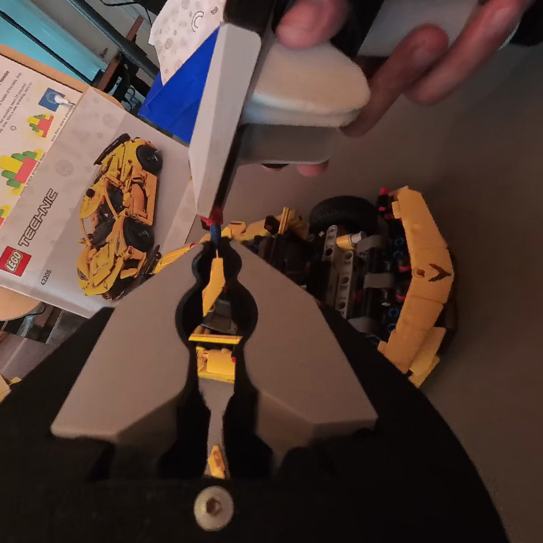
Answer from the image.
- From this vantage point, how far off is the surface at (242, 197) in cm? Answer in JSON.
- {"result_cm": 38.7}
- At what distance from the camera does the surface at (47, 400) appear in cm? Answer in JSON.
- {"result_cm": 6.3}
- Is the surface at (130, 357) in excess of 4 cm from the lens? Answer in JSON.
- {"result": true}
